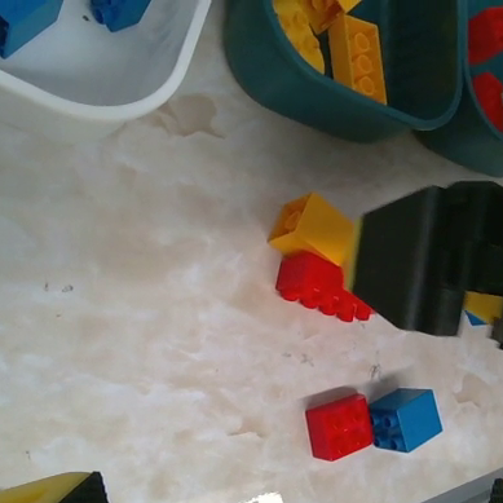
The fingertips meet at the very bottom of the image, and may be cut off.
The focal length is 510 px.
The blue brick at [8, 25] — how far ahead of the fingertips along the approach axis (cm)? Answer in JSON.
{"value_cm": 19.2}

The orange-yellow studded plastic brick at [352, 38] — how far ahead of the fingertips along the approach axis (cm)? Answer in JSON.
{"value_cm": 33.9}

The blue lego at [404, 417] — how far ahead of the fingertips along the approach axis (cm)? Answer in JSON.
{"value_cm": 20.7}

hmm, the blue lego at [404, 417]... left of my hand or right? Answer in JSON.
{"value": "right"}

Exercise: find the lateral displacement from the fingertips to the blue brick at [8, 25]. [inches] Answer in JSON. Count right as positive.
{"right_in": -5.2}

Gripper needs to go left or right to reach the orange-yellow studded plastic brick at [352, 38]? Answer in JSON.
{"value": "right"}

